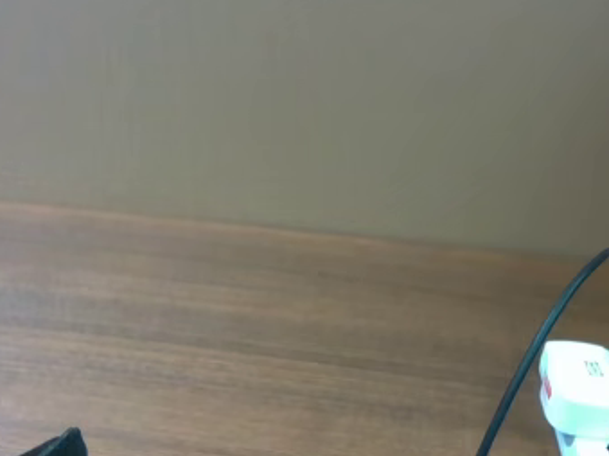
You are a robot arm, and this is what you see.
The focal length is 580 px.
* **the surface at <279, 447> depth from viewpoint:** 0.344 meters.
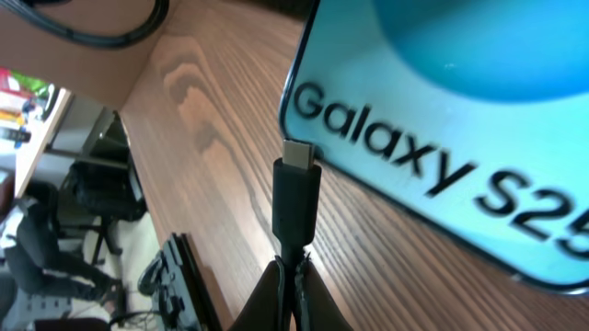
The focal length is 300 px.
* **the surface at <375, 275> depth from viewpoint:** 0.223 meters.
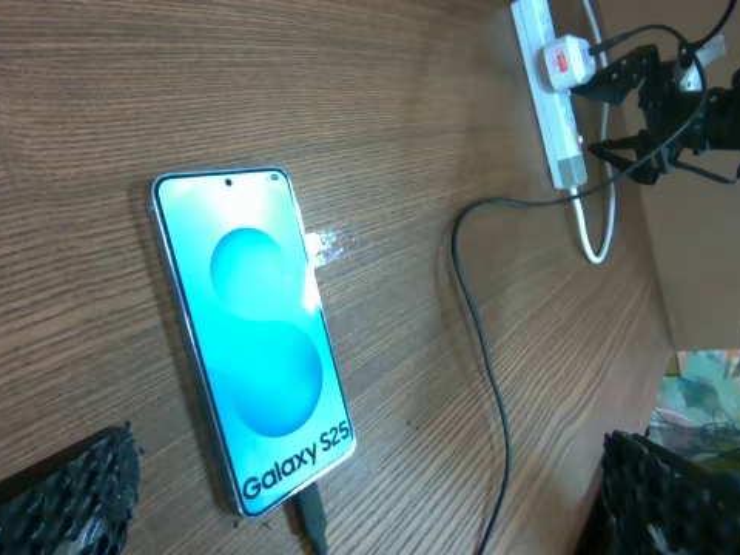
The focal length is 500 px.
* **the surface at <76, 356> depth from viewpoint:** 0.174 meters.
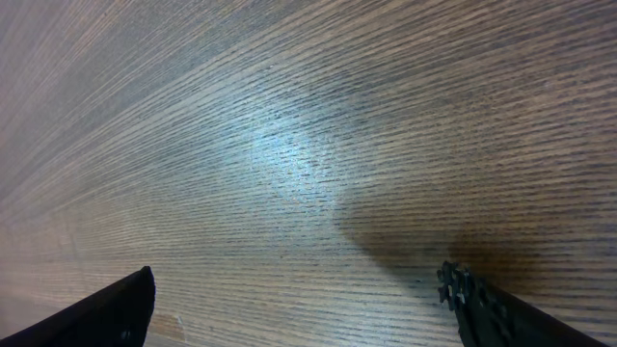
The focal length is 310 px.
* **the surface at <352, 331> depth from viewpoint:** 0.133 meters.
